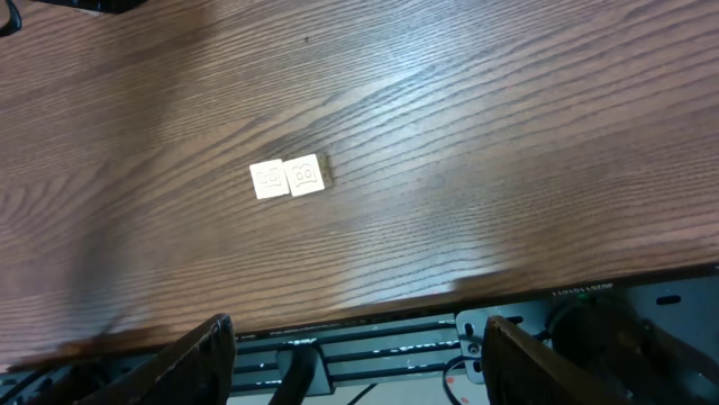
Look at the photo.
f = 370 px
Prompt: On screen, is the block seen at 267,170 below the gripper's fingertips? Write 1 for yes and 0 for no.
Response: 0

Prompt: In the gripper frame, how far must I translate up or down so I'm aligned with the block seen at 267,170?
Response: down 3.4 centimetres

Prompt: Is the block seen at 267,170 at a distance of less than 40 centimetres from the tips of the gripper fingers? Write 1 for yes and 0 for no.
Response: 1

